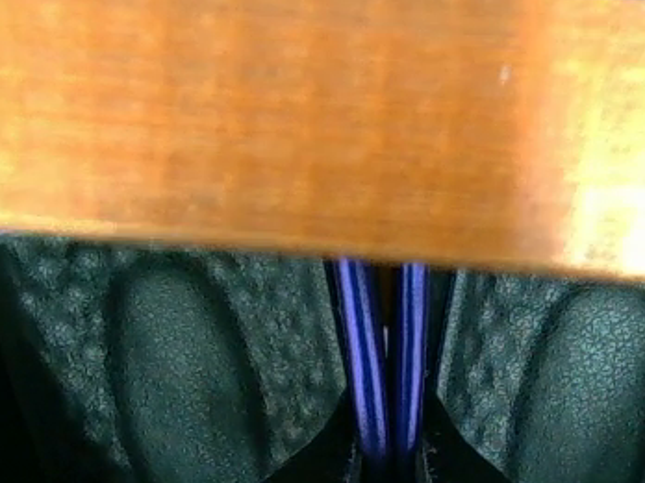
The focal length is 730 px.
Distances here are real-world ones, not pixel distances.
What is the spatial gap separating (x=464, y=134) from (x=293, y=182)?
0.019 metres

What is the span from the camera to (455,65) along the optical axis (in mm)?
74

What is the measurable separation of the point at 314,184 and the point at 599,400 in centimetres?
9.7

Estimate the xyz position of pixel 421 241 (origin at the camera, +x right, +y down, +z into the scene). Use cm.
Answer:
(1.1, 0.0, 7.7)

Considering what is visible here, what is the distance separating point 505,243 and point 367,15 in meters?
0.027

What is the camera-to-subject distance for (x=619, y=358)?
0.473ft

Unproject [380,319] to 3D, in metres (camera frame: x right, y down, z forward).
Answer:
(0.008, 0.011, 0.103)

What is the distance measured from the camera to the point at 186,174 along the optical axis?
0.080 metres

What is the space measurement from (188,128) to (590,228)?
0.043 m

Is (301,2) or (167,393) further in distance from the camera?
(167,393)

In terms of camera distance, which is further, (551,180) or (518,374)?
(518,374)

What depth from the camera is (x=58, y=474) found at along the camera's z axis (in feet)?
0.509

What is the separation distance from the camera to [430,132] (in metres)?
0.075

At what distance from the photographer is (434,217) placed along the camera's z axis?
0.076 meters

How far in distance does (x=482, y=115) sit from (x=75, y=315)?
106 mm

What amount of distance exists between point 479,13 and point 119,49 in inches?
1.46

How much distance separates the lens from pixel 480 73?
0.074 m

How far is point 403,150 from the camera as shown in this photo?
0.250ft

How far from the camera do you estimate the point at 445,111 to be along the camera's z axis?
0.246 feet

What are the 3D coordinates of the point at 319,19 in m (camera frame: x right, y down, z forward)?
(0.000, -0.022, 0.076)

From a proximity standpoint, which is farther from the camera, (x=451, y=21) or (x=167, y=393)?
(x=167, y=393)
